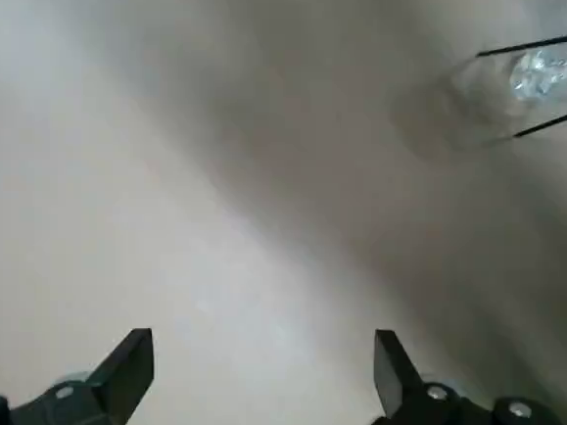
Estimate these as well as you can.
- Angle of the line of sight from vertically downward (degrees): 10
